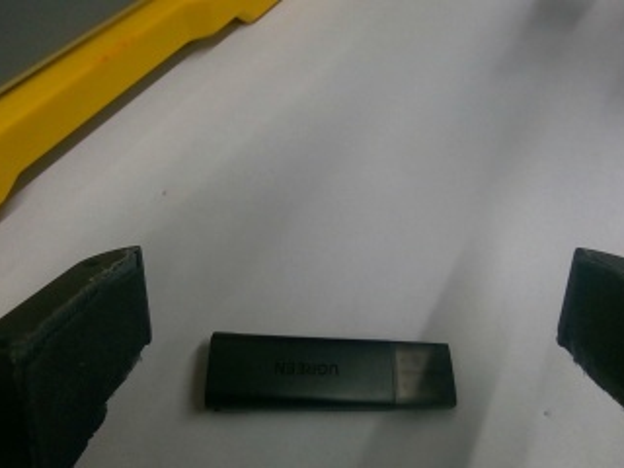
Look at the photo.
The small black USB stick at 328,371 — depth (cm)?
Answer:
10.4 cm.
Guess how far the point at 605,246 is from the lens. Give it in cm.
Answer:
14.1 cm.
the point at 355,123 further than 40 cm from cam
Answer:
No.
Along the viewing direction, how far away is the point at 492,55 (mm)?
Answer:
186 mm.
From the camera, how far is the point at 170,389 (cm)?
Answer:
10.9 cm.
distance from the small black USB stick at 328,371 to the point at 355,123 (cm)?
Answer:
9.4 cm.
